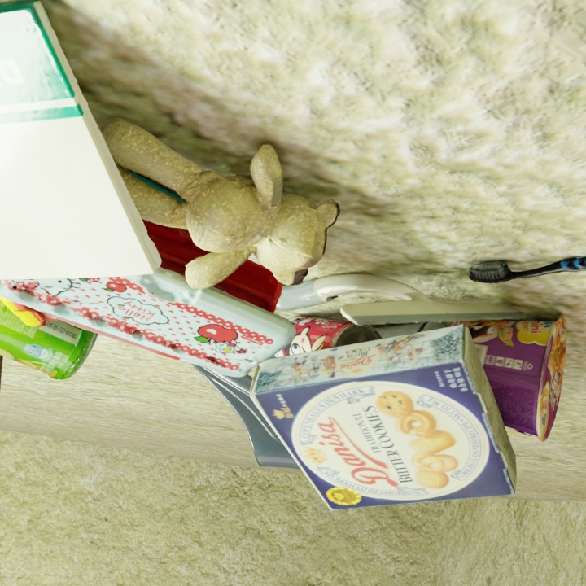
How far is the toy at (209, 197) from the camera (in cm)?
45.1
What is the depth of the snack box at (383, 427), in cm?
64.3
